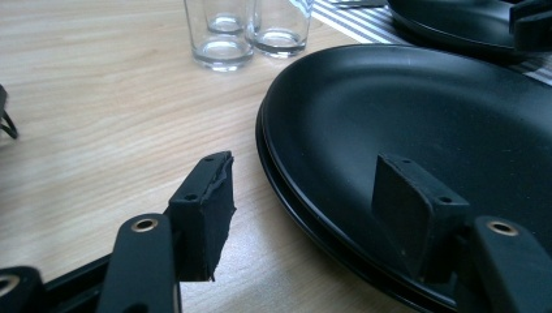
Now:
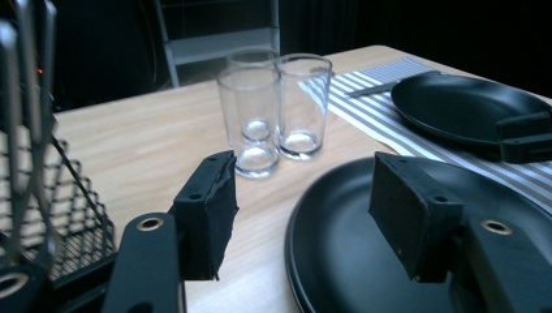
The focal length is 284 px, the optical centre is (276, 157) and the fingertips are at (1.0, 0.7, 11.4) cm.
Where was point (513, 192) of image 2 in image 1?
[538, 83]
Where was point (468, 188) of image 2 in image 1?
[481, 81]
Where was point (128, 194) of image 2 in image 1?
[45, 79]
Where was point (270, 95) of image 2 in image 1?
out of view
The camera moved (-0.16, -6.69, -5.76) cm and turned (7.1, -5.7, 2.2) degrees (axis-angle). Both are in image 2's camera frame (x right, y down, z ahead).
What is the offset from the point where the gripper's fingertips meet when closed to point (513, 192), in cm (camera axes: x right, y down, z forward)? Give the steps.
Same point in image 1: (538, 83)
Lens distortion: small
Corrected for the turn = (538, 83) rotated by (-7.1, 5.7, -2.2) degrees = (584, 103)
Parallax in y = 103 − 192 = -89 px
Pixels from centre = 103 − 157 = -54 px
Depth = (focal length × move down − pixels from centre × move ahead) ÷ parallax = (284 × (-6.69) − (-54) × (-5.76)) ÷ (-89) = (-1899.96 − 311.04) ÷ (-89) = -2211 ÷ (-89) = 24.8 cm
Right of the camera ≈ 20.9 cm
Down from the camera ≈ 3.1 cm
Offset = (right, down, depth) − fingertips = (20.9, 3.1, 24.8) − (1.0, 0.7, 11.4) = (19.9, 2.4, 13.4) cm
Between the fingers? no
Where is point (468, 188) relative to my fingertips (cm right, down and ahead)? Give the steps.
Same point in image 1: (481, 81)
Lens distortion: small
Corrected for the turn = (481, 81) rotated by (-7.1, 5.7, -2.2) degrees = (518, 104)
Parallax in y = 104 − 188 = -84 px
Pixels from centre = 104 − 157 = -53 px
Depth = (focal length × move down − pixels from centre × move ahead) ÷ parallax = (284 × (-6.69) − (-53) × (-5.76)) ÷ (-84) = (-1899.96 − 305.28) ÷ (-84) = -2205.24 ÷ (-84) = 26.3 cm
Right of the camera = (x − centre x) × depth ÷ focal length = (468 − 276) × 26.3 ÷ 284 = 17.8 cm
Down from the camera = (y − centre y) × depth ÷ focal length = (188 − 157) × 26.3 ÷ 284 = 2.9 cm
Offset = (right, down, depth) − fingertips = (17.8, 2.9, 26.3) − (1.0, 0.7, 11.4) = (16.8, 2.2, 14.9) cm
Between the fingers? no
